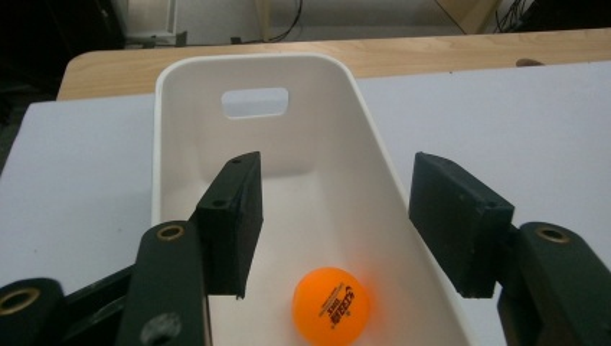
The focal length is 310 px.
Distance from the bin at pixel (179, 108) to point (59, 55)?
1.295 m
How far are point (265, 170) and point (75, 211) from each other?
0.133 m
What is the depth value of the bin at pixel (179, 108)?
0.173 m
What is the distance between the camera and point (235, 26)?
1.614 m
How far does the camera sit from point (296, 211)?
0.225 m
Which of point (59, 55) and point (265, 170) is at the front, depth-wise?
Point (265, 170)
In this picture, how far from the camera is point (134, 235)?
0.205 m
